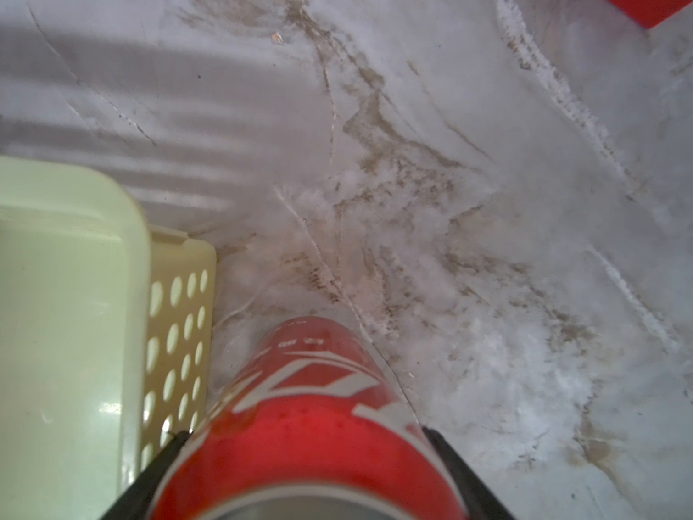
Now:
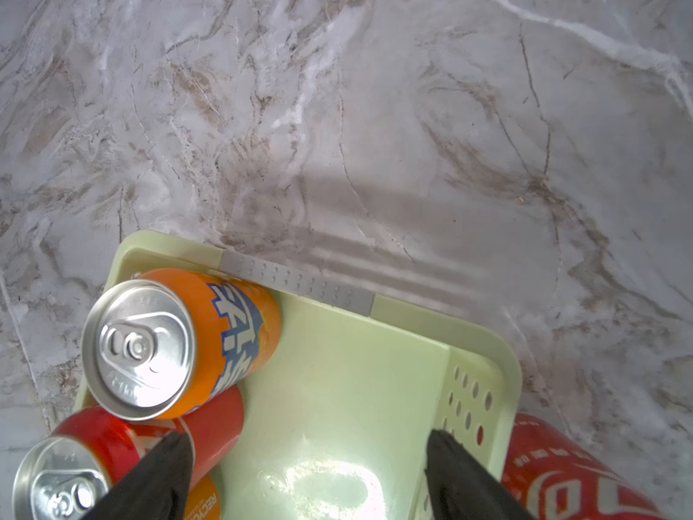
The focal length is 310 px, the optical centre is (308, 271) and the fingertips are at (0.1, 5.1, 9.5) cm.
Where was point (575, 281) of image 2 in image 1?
[352, 138]
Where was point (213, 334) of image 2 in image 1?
out of view
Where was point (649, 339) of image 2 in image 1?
[434, 197]
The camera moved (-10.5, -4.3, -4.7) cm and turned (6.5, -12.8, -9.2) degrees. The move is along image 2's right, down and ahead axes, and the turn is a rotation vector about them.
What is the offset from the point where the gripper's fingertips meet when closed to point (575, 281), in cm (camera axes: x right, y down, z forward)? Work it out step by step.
Match in image 1: (352, 138)
Lens distortion: small
Corrected for the turn = (352, 138) rotated by (-6.5, 12.8, 9.2) degrees = (442, 185)
Parallax in x = 442 - 575 = -133 px
Pixels from centre = 442 - 308 = 134 px
Depth = (focal length × move right - pixels from centre × move ahead) / parallax = (310 × (-10.5) - 134 × (-4.7)) / (-133) = (-3255 - (-629.8)) / (-133) = -2625.2 / (-133) = 19.7 cm
Right of the camera = (x - centre x) × depth / focal length = (575 - 308) × 19.7 / 310 = 17.0 cm
Down from the camera = (y - centre y) × depth / focal length = (281 - 271) × 19.7 / 310 = 0.6 cm
Offset = (right, down, depth) - fingertips = (17.0, 0.6, 19.7) - (0.1, 5.1, 9.5) = (16.9, -4.5, 10.2) cm
If I closed now, would that point be between the fingertips? no
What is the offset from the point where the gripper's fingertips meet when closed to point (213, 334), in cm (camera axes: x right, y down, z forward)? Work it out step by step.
Match in image 1: out of view, so can't triangulate
Depth by eye ≈ 13.3 cm
Right of the camera ≈ -4.1 cm
Down from the camera ≈ 2.5 cm
Offset = (right, down, depth) - fingertips = (-4.1, 2.5, 13.3) - (0.1, 5.1, 9.5) = (-4.2, -2.6, 3.8) cm
If I closed now, would that point be between the fingertips? no
